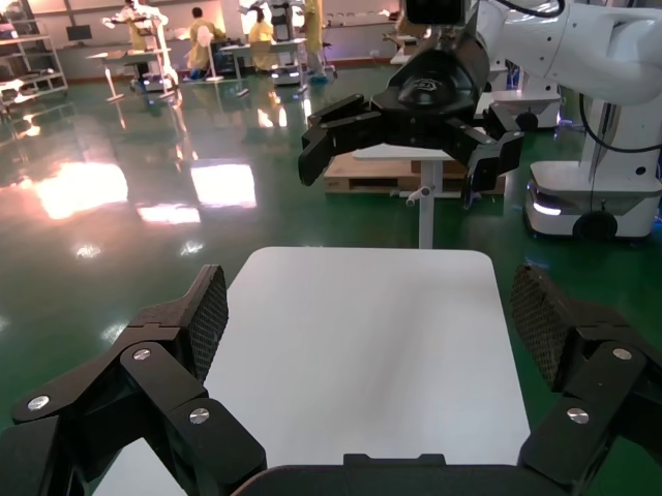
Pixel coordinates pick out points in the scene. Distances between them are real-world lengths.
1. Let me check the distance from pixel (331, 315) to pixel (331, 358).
0.103 m
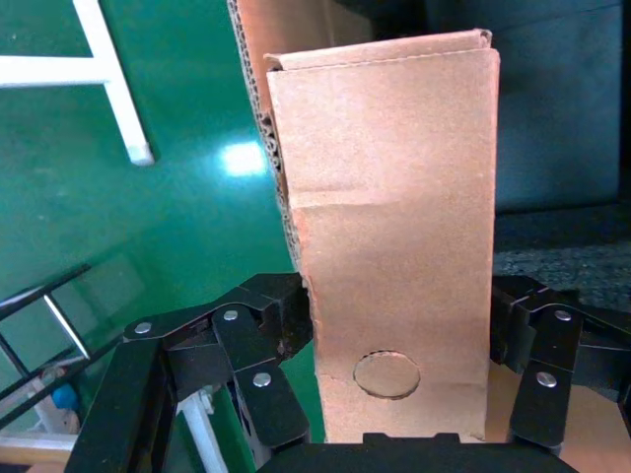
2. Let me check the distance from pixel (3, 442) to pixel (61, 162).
0.805 m
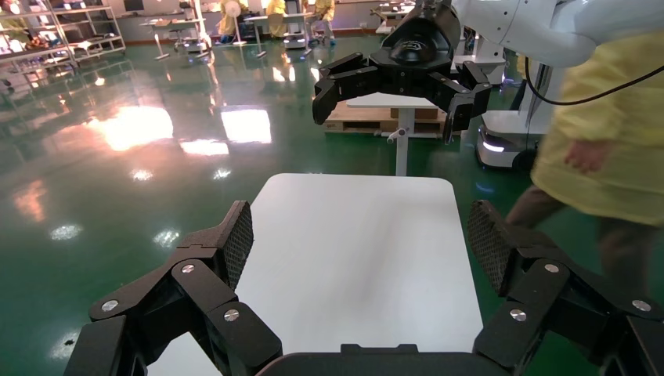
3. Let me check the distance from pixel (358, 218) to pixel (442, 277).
0.240 m
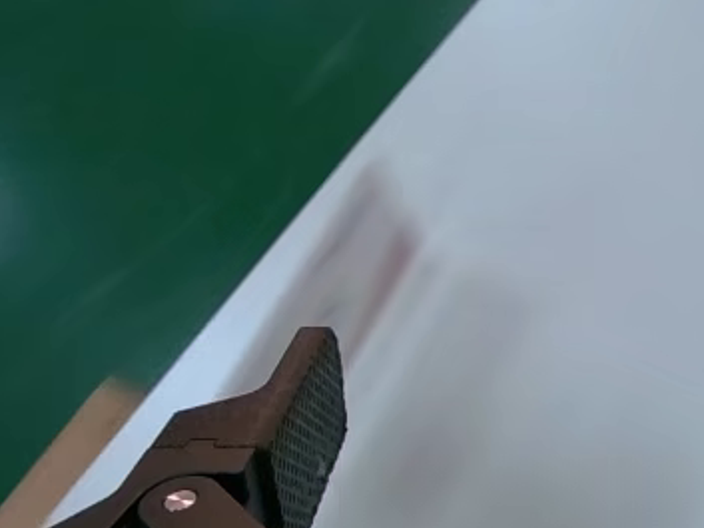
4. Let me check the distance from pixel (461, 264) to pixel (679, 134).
0.145 m
